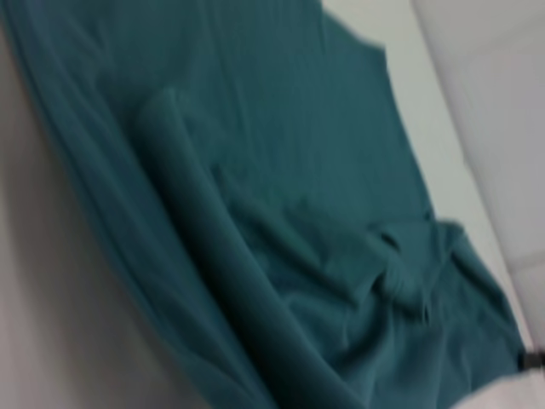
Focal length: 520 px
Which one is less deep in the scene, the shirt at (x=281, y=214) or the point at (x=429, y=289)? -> The shirt at (x=281, y=214)
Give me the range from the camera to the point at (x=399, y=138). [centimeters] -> Roughly 62.4cm
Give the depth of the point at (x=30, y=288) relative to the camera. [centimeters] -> Roughly 20.3cm
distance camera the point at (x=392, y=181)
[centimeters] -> Roughly 55.6cm
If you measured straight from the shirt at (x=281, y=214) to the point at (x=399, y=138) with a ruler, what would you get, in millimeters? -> Roughly 312mm
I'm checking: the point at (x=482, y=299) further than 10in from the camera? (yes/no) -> Yes
